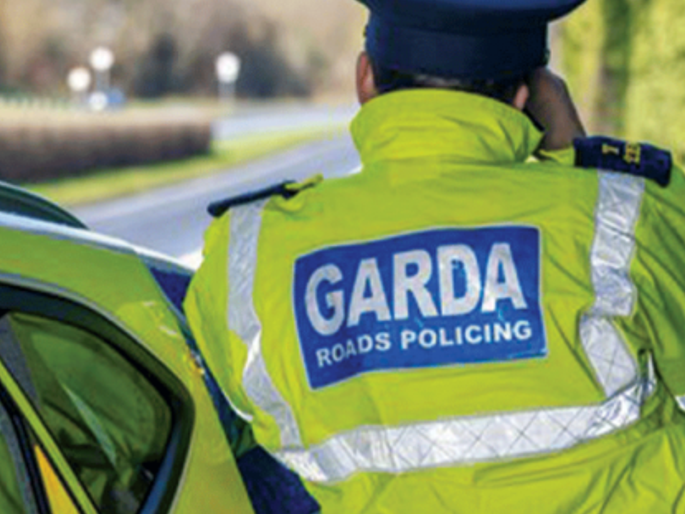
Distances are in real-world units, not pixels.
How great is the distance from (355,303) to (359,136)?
0.95 ft

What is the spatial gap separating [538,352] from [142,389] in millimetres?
549

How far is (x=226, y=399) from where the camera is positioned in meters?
2.66

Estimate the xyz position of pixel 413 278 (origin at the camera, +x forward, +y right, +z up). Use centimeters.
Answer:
(245, 9, -3)

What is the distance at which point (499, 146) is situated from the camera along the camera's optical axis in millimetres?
2589

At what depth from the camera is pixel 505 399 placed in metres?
2.43

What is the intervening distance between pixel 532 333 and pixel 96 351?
1.91 feet

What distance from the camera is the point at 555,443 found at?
2.44 meters

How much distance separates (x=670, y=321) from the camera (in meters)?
2.52

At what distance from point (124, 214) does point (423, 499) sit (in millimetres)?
32396

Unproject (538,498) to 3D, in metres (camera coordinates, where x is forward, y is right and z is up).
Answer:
(2.46, 0.25, -0.31)

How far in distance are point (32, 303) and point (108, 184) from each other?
4030 cm

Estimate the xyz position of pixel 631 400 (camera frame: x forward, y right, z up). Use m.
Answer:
(2.50, 0.37, -0.19)

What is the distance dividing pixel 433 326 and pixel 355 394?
133 millimetres

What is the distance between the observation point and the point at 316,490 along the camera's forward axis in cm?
258

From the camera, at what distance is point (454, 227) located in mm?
2483

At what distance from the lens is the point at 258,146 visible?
69.1 meters

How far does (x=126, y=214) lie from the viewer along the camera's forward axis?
34596mm
